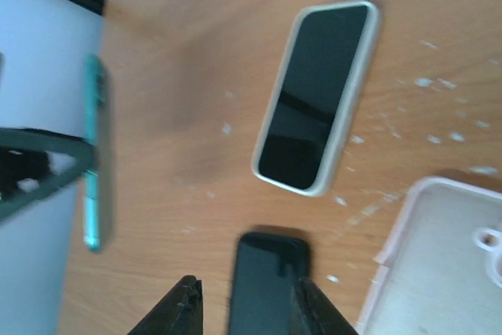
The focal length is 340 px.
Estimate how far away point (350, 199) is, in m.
0.24
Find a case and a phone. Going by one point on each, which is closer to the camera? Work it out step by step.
Case: at (442, 314), depth ≈ 19.2 cm
Phone: at (305, 131), depth ≈ 26.9 cm
Comparison: 19.2 < 26.9
Closer to the camera: case
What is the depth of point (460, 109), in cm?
20.4
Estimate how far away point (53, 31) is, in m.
0.71
